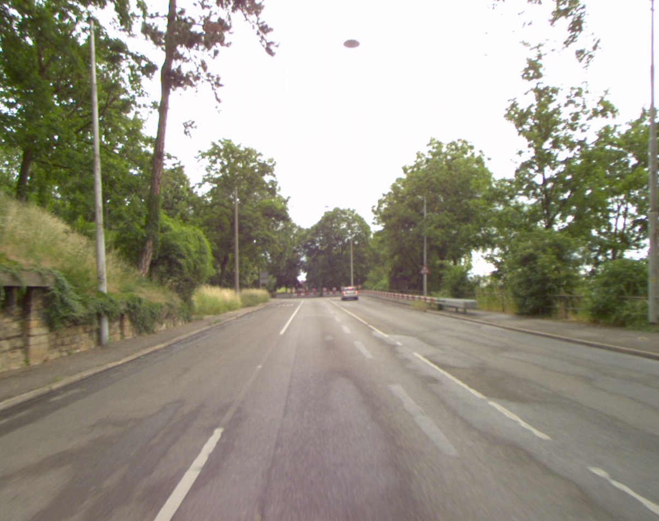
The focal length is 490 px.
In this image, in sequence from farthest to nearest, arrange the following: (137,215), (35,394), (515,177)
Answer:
(515,177)
(137,215)
(35,394)

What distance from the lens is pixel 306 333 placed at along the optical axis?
57.9 feet

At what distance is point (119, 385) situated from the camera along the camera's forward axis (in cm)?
883

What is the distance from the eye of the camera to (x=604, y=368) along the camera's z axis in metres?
9.78

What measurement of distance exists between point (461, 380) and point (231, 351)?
6.79 metres

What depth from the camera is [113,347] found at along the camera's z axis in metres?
13.3

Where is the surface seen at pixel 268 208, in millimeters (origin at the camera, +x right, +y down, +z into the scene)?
(-6599, -5342, 52133)

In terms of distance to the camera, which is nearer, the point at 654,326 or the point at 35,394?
the point at 35,394

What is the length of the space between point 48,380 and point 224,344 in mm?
6532

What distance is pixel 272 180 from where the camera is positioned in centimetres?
5020

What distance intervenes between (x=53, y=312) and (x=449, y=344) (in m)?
10.0

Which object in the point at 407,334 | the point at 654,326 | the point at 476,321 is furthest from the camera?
the point at 476,321

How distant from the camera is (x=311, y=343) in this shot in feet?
47.1

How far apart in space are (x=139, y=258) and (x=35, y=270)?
1454 centimetres

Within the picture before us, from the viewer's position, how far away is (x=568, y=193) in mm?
24023

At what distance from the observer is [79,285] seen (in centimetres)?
1130

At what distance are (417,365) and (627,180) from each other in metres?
22.4

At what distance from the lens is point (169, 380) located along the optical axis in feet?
30.4

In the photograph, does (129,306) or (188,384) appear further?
(129,306)

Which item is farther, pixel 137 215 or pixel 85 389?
pixel 137 215

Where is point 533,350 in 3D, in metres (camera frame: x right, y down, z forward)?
(5.15, 2.30, 12.70)

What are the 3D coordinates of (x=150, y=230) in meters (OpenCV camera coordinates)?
(-7.54, -1.21, 20.41)

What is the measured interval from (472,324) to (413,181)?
23218 millimetres
